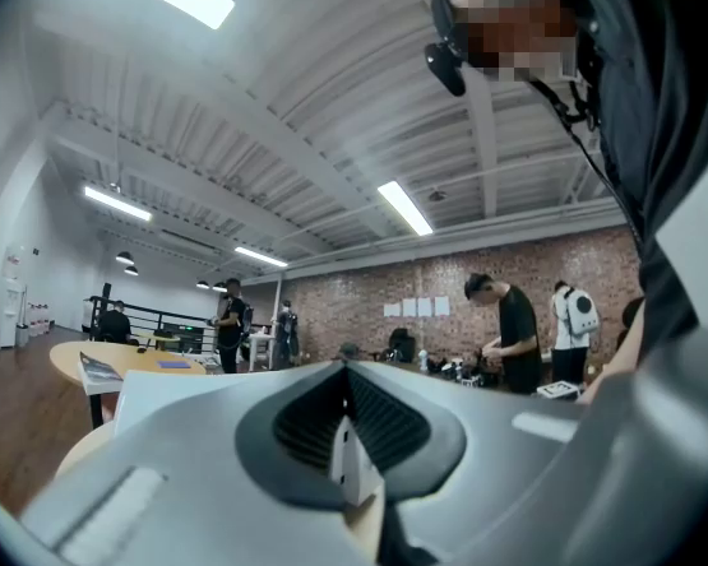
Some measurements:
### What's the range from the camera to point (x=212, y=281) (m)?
around 4.498m

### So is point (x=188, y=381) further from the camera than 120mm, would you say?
yes

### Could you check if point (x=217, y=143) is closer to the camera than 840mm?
no

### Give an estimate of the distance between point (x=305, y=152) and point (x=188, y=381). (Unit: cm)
around 201.3cm

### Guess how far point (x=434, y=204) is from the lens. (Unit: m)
around 2.644m

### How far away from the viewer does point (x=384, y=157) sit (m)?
around 1.848m

